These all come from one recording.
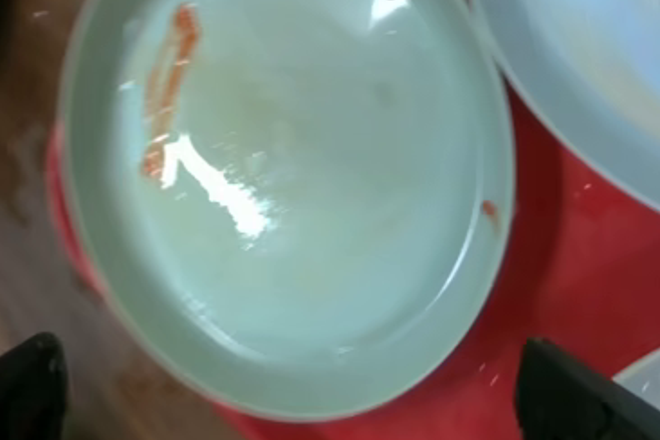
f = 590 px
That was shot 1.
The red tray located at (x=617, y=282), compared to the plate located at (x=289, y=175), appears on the right side in the image.
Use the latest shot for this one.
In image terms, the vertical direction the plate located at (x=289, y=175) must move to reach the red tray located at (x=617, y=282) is down.
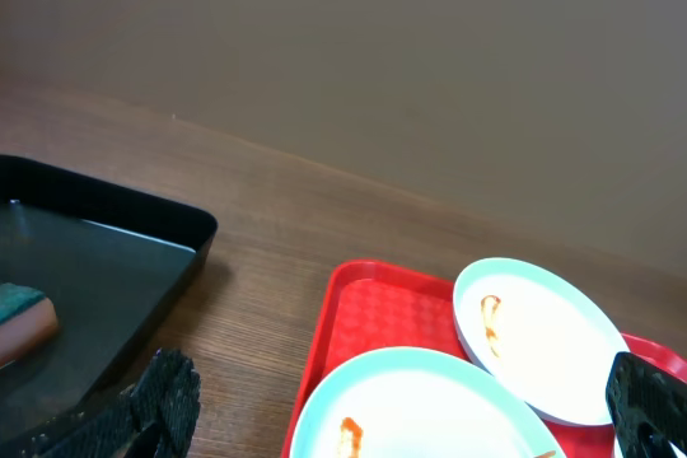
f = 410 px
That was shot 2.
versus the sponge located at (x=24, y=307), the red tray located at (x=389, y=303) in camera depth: farther
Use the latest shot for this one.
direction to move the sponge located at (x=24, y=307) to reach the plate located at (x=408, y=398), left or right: right
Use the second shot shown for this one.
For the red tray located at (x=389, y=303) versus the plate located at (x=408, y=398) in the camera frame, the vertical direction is up.
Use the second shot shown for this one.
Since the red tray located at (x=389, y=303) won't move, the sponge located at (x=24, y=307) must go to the right in the image to meet it.
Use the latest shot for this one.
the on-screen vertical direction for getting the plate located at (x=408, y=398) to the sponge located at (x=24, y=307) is up
